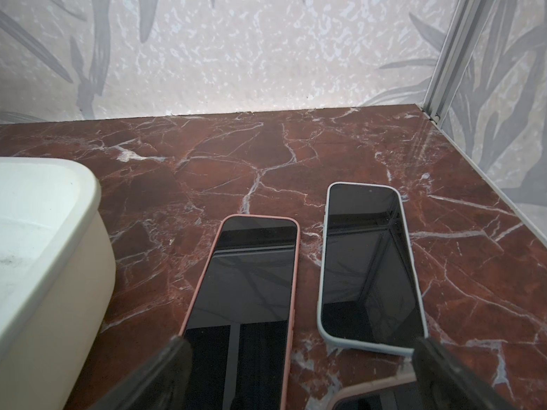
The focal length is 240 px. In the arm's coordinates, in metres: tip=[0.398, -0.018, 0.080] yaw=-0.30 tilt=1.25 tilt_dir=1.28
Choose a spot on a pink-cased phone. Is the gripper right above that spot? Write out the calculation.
Pink-cased phone: at (291, 314)
Spot straight below the gripper: (304, 387)
Offset right in the image: about -0.010 m
Offset up in the image: about 0.042 m
Image right, in the arm's axes = (cos(yaw), sin(yaw)) = (cos(-0.30), sin(-0.30)) = (0.955, -0.296)
Image up, in the arm's axes = (-sin(yaw), cos(yaw)) = (0.296, 0.955)
Move = offset right * image right + offset up * image up = -0.010 * (0.955, -0.296) + 0.042 * (0.296, 0.955) = (0.003, 0.043) m
Goal = tip + move = (0.398, -0.018) + (0.003, 0.043) = (0.401, 0.025) m
Length of the move = sqrt(0.003^2 + 0.043^2) = 0.043 m
Lined up (within 0.02 m)? 0.043 >= 0.02, so no
